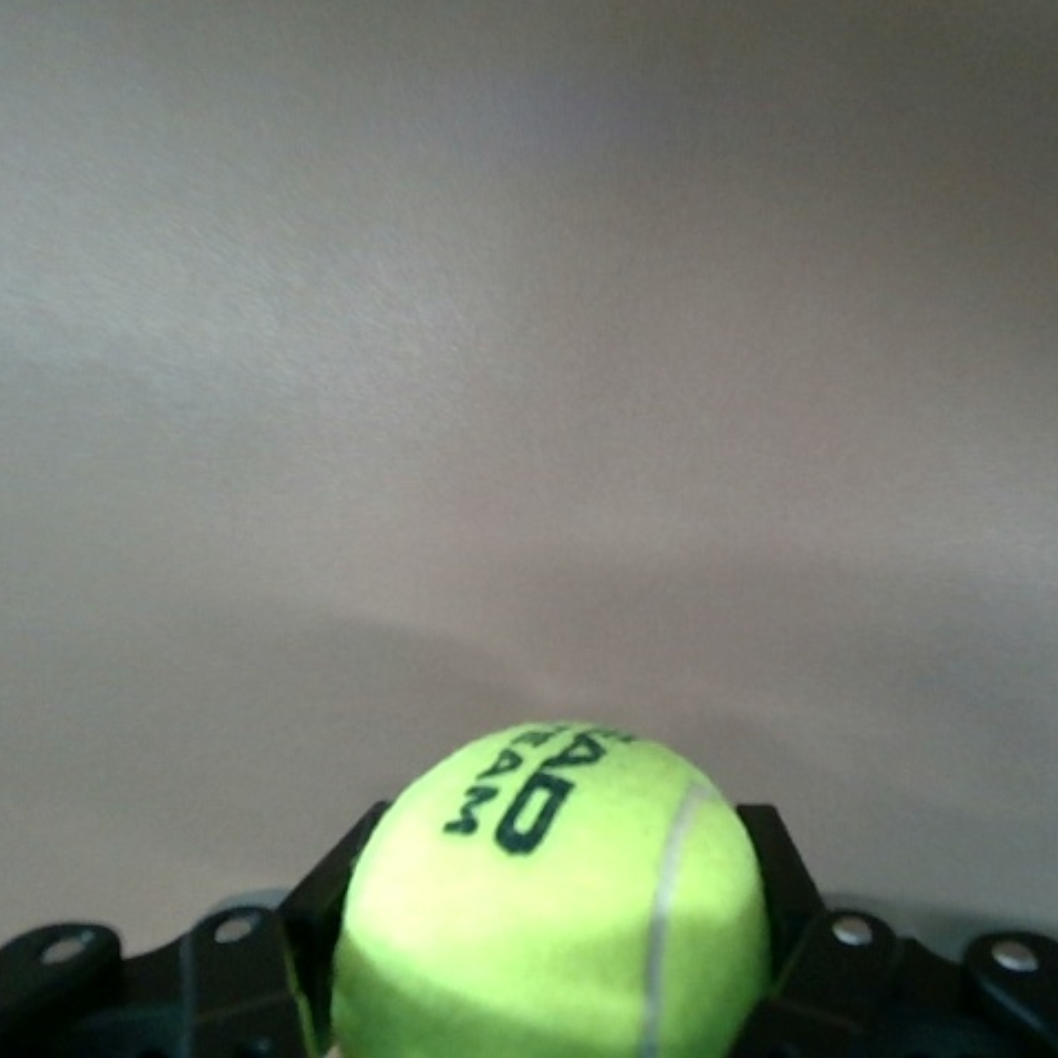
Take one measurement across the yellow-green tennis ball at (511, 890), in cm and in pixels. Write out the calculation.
True size: about 5.6 cm
Opposite edges: (350, 890), (760, 890)
Size in pixels = 760 - 350 = 410 px
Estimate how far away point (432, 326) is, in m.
0.19
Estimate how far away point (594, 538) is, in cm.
19.4
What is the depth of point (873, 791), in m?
0.20
